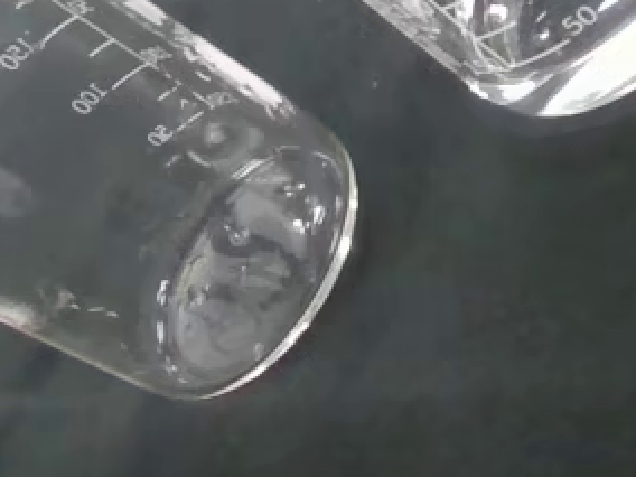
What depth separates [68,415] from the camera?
0.30 metres

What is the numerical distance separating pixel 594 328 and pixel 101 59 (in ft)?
0.31

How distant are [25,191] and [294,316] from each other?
0.06 metres

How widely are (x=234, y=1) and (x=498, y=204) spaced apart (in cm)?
13.8

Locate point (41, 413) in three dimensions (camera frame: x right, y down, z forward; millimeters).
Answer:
(-60, 38, 314)

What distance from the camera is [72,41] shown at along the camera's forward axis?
0.750 feet

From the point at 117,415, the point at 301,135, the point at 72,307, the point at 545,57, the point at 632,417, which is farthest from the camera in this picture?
the point at 117,415

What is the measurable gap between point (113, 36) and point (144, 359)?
6.1cm

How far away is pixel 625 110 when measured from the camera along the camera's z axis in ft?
0.72

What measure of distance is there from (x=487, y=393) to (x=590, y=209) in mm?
34

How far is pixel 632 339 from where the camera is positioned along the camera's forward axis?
0.20m

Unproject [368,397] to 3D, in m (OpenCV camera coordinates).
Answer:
(0.009, 0.027, 0.234)

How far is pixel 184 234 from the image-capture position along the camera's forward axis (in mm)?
253

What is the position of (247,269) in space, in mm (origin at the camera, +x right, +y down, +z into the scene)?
(-13, 6, 261)

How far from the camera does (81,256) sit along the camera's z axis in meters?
0.24

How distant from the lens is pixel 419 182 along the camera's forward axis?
0.25 meters

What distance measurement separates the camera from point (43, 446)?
1.003ft

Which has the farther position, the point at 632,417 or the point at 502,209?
the point at 502,209

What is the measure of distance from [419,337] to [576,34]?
57 millimetres

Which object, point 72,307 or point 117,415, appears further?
point 117,415

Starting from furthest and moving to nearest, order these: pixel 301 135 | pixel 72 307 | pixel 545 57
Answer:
pixel 301 135
pixel 72 307
pixel 545 57

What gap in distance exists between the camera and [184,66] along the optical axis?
0.25m

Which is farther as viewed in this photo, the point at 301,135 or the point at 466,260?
the point at 301,135
